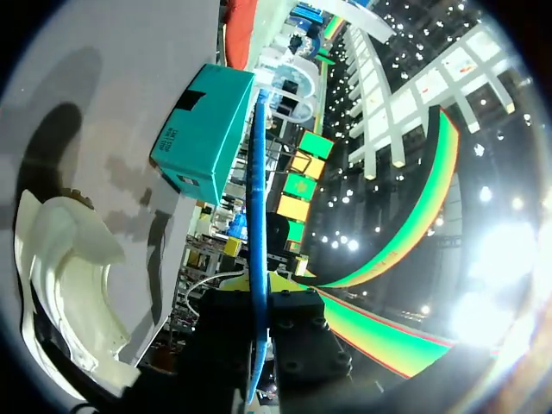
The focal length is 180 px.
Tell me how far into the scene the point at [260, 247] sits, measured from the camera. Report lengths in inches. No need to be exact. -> 3 in
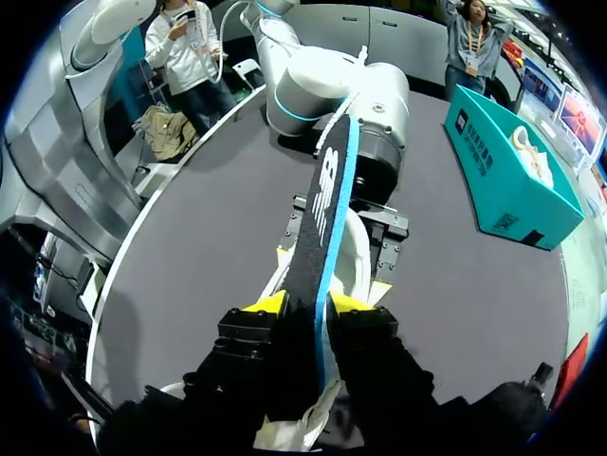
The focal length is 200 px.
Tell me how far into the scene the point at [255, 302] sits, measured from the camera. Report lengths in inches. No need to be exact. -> 9 in
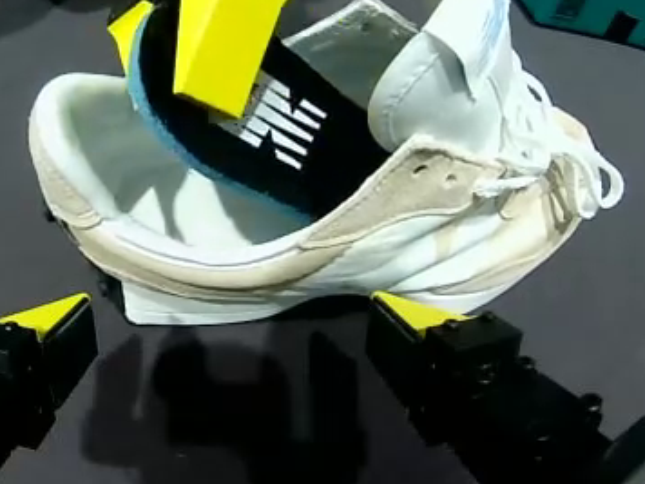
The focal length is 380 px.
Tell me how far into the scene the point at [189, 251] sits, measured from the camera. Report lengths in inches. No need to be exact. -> 4 in
